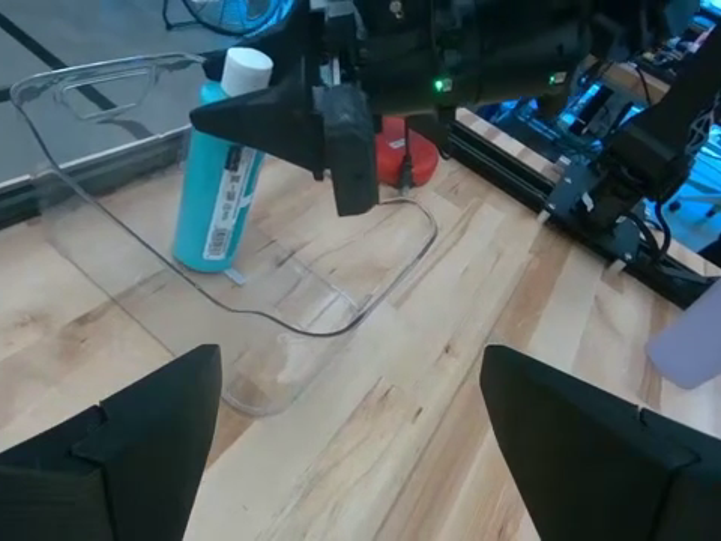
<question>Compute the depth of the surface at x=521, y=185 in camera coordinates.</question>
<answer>0.672 metres, roughly.</answer>
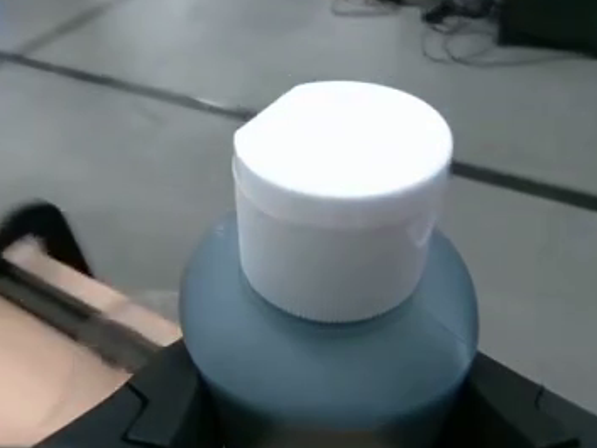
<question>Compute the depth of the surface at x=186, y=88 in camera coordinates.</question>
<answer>2.450 metres, roughly.</answer>
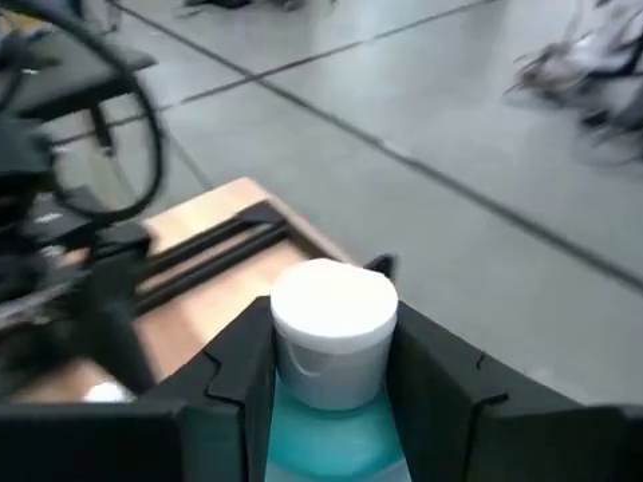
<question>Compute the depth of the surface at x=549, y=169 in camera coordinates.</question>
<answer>2.365 metres, roughly.</answer>
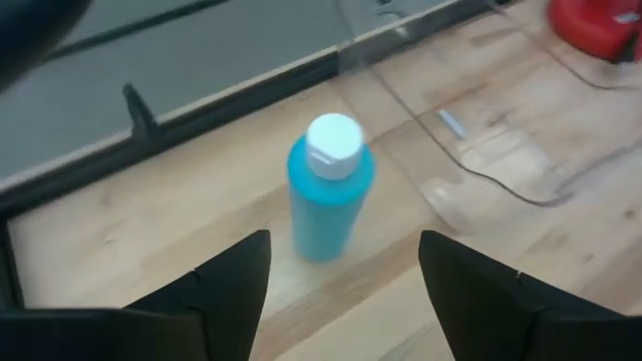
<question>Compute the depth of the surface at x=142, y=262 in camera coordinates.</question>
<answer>0.286 metres, roughly.</answer>
